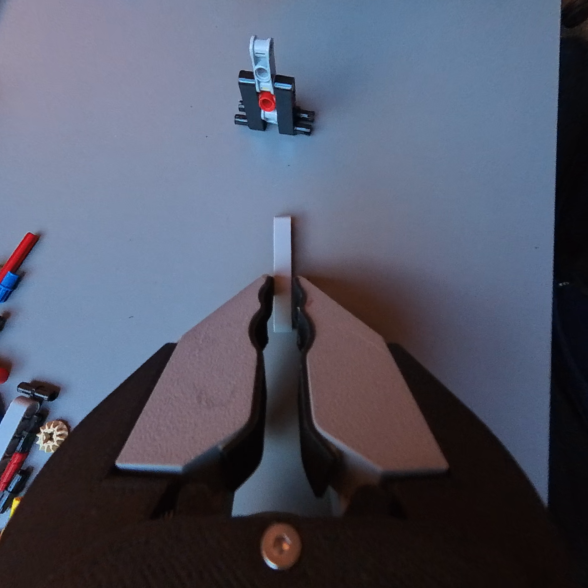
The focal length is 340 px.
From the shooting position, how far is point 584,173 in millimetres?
244

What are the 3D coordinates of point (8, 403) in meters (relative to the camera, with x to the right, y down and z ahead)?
(-0.128, 0.050, 0.144)

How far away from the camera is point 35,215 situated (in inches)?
6.75

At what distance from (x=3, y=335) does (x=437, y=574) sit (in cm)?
19.2

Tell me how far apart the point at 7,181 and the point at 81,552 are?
0.665 ft

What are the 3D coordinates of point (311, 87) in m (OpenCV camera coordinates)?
(0.009, -0.110, 0.188)

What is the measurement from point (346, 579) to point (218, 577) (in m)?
0.02

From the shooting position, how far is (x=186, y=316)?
153mm

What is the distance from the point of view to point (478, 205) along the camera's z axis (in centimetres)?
16.4

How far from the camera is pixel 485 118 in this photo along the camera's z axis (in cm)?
17.7

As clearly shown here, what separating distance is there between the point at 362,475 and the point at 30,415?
0.487 ft

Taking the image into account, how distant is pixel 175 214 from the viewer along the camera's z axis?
16.9 cm

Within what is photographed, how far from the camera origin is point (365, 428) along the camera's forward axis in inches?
2.78

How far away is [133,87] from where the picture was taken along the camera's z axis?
0.633 feet

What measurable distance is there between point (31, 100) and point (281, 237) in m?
0.17

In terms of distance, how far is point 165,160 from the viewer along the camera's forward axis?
0.585ft

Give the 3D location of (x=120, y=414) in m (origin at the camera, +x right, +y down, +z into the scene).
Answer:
(-0.039, 0.027, 0.072)
